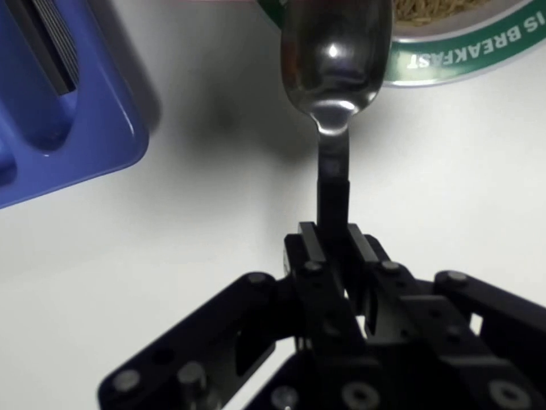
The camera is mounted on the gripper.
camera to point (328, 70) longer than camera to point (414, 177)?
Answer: no
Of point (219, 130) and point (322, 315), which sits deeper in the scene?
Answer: point (219, 130)
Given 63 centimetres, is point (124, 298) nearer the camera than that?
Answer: yes
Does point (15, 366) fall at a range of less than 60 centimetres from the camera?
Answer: yes
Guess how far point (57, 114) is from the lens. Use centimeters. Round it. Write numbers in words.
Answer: twenty-three centimetres
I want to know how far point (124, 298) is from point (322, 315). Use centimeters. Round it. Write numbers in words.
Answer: twenty-five centimetres
